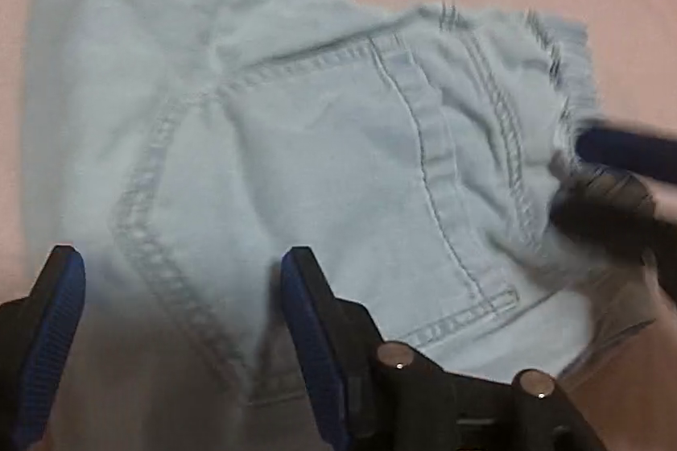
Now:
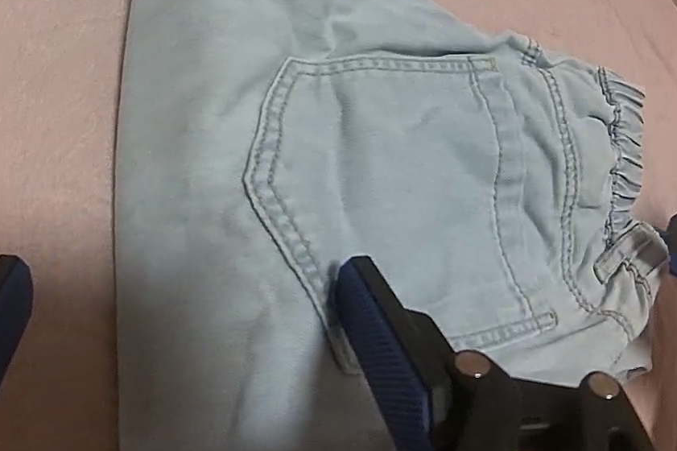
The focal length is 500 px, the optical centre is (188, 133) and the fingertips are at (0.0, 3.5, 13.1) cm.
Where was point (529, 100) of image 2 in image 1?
[446, 68]
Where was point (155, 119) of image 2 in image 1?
[43, 175]
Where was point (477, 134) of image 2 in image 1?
[390, 116]
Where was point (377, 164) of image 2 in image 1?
[287, 167]
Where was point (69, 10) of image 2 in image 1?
out of view
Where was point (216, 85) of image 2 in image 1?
[86, 135]
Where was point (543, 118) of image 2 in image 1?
[465, 83]
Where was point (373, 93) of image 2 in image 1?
[267, 102]
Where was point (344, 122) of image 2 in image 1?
[240, 137]
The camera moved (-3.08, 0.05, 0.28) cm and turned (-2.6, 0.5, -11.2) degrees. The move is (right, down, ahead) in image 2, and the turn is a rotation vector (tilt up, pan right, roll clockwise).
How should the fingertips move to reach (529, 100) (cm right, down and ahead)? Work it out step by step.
Same point in image 1: (446, 68)
Lens distortion: too large to triangulate
Estimated depth ≈ 17.0 cm
Right of the camera ≈ 14.0 cm
Down from the camera ≈ -1.4 cm
From the fingertips = (right, down, depth) − fingertips = (14.0, -1.4, 17.0) − (0.0, 3.5, 13.1) = (14.0, -4.9, 3.9) cm
Between the fingers? no
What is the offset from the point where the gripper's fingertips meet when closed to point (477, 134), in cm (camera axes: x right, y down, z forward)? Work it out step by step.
Same point in image 1: (390, 116)
Lens distortion: too large to triangulate
Estimated depth ≈ 15.9 cm
Right of the camera ≈ 10.4 cm
Down from the camera ≈ 0.0 cm
From the fingertips = (right, down, depth) − fingertips = (10.4, 0.0, 15.9) − (0.0, 3.5, 13.1) = (10.4, -3.5, 2.8) cm
Between the fingers? no
